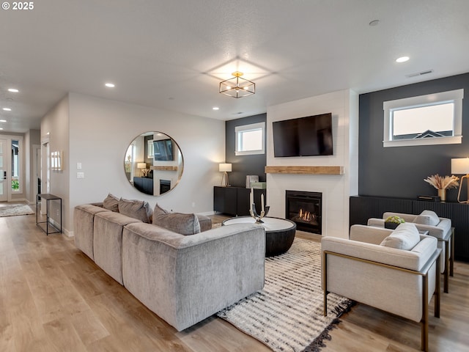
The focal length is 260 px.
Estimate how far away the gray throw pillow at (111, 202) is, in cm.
351.5
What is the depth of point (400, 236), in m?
1.979
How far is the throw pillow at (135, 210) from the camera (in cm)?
293.2
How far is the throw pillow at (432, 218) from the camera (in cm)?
295.3
